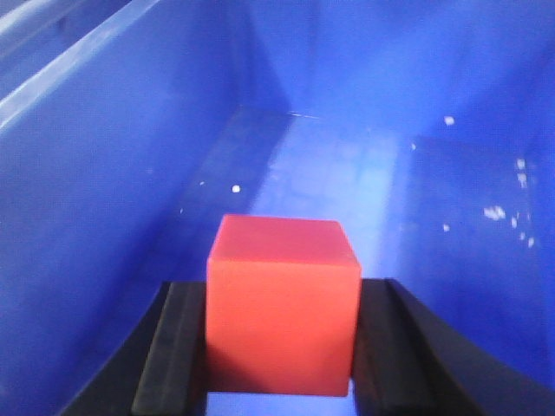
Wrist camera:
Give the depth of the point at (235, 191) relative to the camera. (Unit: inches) Estimated at 16.0 in.
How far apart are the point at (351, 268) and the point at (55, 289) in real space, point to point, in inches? Estimated: 8.8 in.
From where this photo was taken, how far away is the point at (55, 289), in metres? About 0.260 m from the camera.
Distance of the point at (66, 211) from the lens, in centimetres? Close to 25.6 cm.
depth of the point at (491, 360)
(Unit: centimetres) I'd estimate 8.1 cm.
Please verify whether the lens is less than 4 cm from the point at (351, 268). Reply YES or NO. NO
